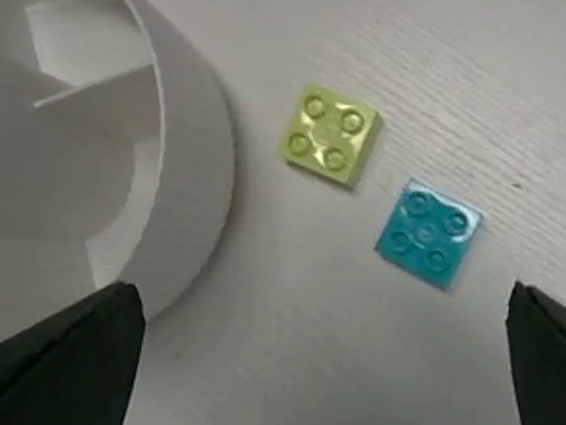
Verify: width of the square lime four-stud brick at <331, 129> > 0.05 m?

Nope

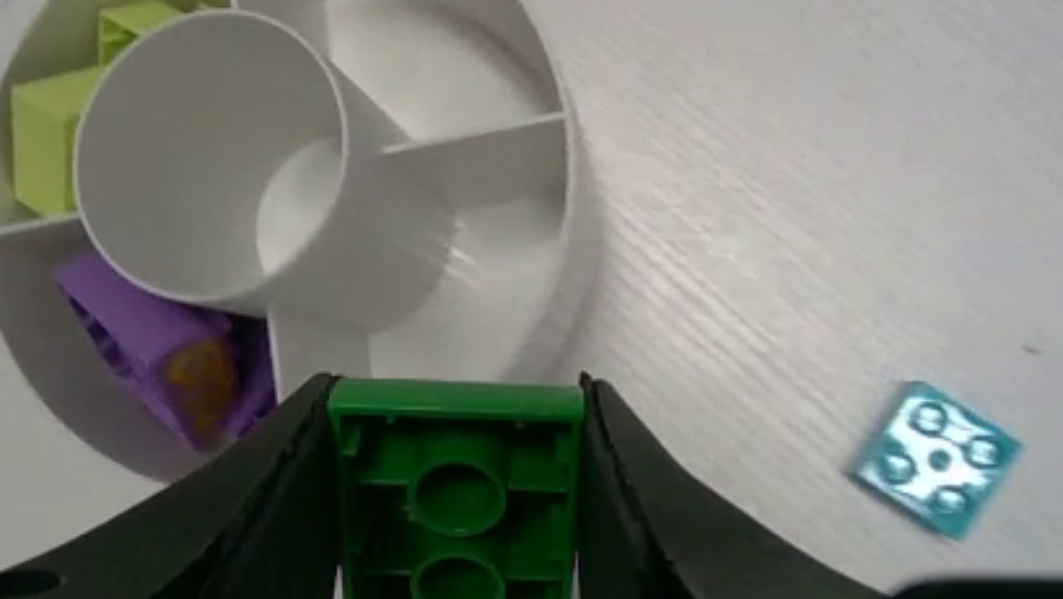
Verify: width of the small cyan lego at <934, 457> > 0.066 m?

Nope

